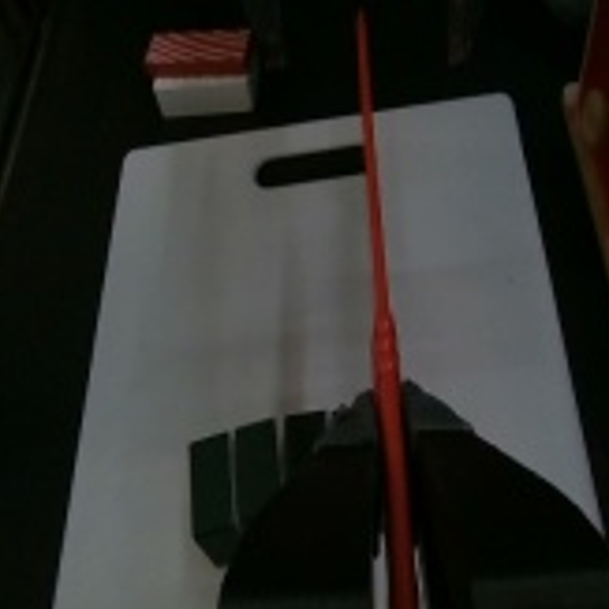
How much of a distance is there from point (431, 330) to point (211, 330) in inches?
5.10

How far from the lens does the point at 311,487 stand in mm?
95

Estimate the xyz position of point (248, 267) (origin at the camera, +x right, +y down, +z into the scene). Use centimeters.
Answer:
(-3.4, -1.7, 37.0)

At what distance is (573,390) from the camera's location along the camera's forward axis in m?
0.296

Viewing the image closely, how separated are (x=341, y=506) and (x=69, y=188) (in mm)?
392

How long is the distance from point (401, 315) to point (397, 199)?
67 mm

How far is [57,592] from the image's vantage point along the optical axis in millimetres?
298

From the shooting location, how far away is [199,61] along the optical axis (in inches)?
16.72

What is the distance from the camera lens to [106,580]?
0.295 meters

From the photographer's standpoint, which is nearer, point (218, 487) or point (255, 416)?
point (218, 487)

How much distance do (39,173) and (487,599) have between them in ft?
1.448

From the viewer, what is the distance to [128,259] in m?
0.390

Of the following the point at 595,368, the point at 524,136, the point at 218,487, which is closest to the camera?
the point at 218,487

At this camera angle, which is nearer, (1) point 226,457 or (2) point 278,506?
(2) point 278,506

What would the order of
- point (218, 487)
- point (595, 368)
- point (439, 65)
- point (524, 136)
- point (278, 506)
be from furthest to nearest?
1. point (439, 65)
2. point (524, 136)
3. point (595, 368)
4. point (218, 487)
5. point (278, 506)

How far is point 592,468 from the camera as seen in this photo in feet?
0.899

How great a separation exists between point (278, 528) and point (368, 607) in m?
0.019

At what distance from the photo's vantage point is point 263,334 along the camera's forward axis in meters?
0.345

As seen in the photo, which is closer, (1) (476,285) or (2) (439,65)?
(1) (476,285)

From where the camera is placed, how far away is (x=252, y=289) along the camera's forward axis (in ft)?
1.187

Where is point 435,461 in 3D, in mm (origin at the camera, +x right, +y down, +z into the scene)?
(22, 20, 97)

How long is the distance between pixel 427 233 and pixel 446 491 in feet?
0.916

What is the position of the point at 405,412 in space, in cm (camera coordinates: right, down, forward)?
(2.1, 1.7, 11.9)
